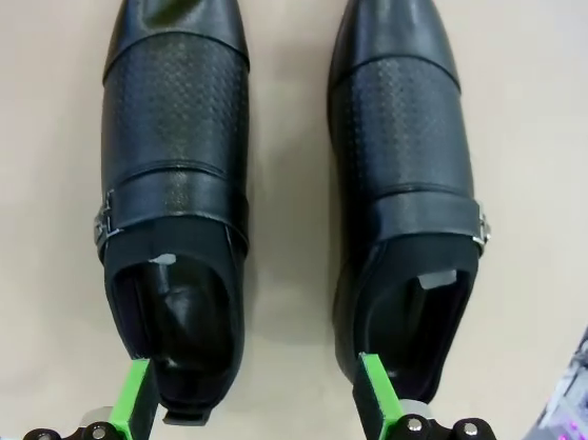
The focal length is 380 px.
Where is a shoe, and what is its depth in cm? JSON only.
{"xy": [172, 221], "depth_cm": 15.8}
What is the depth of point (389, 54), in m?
0.173
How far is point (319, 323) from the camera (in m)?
0.289
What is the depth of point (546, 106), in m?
0.220
